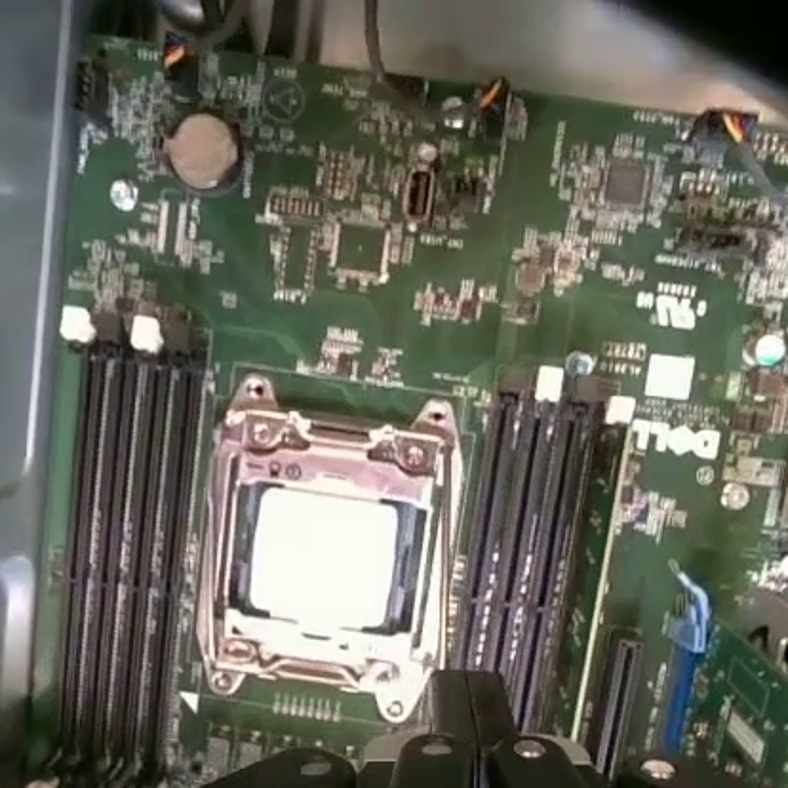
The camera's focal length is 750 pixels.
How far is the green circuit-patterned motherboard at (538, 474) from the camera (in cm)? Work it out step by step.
Actual span ≈ 18.6 cm
Opposite edges: (521, 718), (566, 98)
Span in pixels = √((566 − 521)² + (718 − 98)²) = 622 px
Distance from the camera = focal length × actual span ÷ span in pixels = 750 × 18.6 ÷ 622 = 22.4 cm
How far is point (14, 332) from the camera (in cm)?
21.1
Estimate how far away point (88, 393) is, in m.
0.226
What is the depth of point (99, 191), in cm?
22.3
